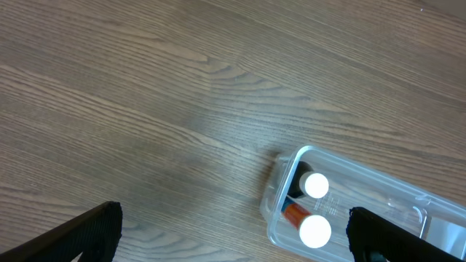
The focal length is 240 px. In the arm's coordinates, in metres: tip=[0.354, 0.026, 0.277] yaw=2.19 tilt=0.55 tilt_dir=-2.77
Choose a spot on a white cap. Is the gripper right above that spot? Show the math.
White cap: at (314, 228)
Going straight down, the gripper lands at: (207, 165)
Offset right in the image ≈ 0.109 m
Offset up in the image ≈ -0.057 m
Image right, in the arm's axes = (cos(yaw), sin(yaw)) = (cos(2.19), sin(2.19)) = (-0.580, 0.814)
Image up, in the arm's axes = (-sin(yaw), cos(yaw)) = (-0.814, -0.580)
Move = offset right × image right + offset up × image up = 0.109 × (-0.580, 0.814) + (-0.057) × (-0.814, -0.580) = (-0.017, 0.122) m
Target = tip + move = (0.354, 0.026) + (-0.017, 0.122) = (0.337, 0.148) m
Length of the move = √((-0.017)² + 0.122²) = 0.123 m
Lined up (within 0.02 m)? 0.123 ≥ 0.02, so no
